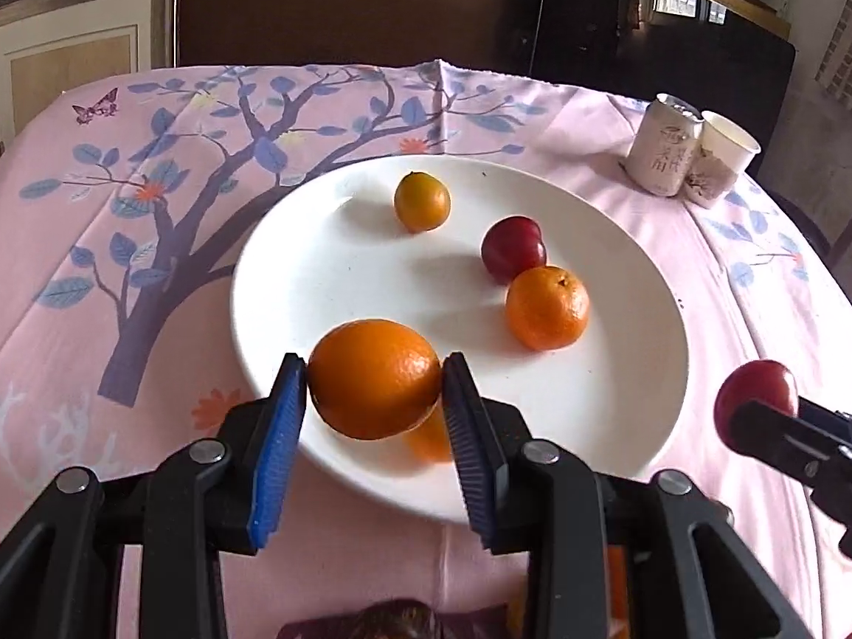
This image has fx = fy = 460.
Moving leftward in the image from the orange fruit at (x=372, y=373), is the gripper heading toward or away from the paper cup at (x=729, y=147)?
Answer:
Away from.
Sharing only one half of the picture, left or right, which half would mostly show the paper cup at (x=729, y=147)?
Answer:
Right.
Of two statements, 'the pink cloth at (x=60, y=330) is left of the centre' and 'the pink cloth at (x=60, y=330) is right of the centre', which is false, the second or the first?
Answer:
The second.
